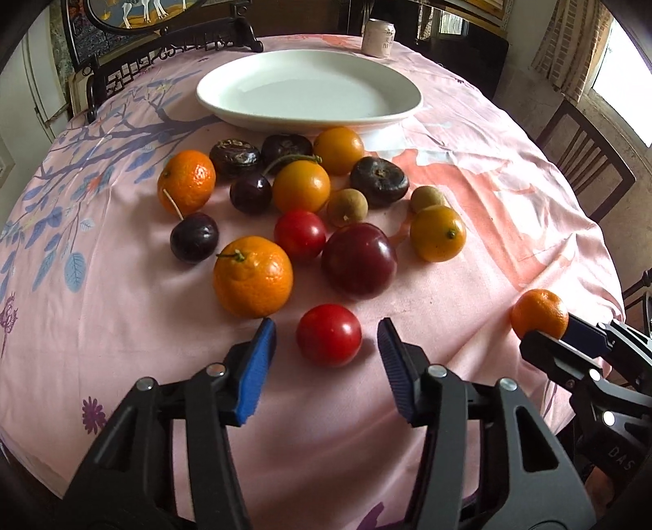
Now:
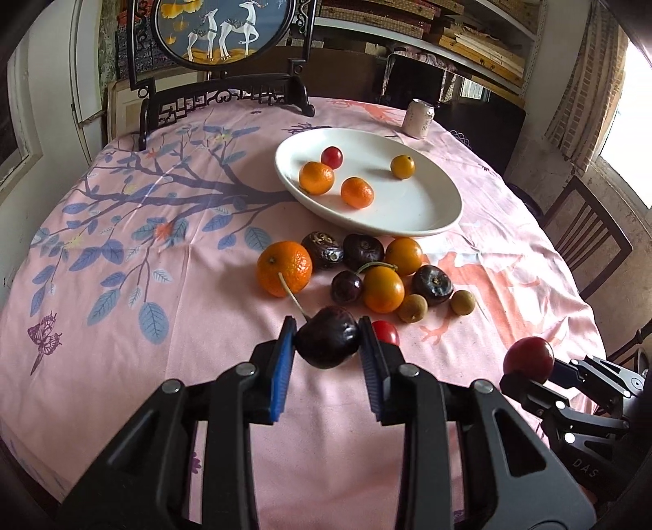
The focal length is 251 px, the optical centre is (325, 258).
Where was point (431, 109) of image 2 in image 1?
[390, 26]
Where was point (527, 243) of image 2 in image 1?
[514, 150]
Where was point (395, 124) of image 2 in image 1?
[355, 47]
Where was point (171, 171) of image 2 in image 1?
[112, 130]
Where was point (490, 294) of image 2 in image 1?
[469, 197]
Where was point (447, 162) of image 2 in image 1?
[411, 73]
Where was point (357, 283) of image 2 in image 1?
[260, 183]
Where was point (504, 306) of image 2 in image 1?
[490, 212]
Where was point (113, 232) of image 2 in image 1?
[58, 200]
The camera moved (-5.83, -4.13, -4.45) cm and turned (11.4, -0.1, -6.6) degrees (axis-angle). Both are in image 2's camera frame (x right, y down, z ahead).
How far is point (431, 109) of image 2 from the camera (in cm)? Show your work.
Match in image 1: (390, 26)
Lens distortion: too large to triangulate
Estimated depth ~ 46.0 cm
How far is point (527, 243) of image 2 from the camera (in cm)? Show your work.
Match in image 1: (514, 150)
Lens distortion: too large to triangulate
Estimated depth ~ 31.3 cm
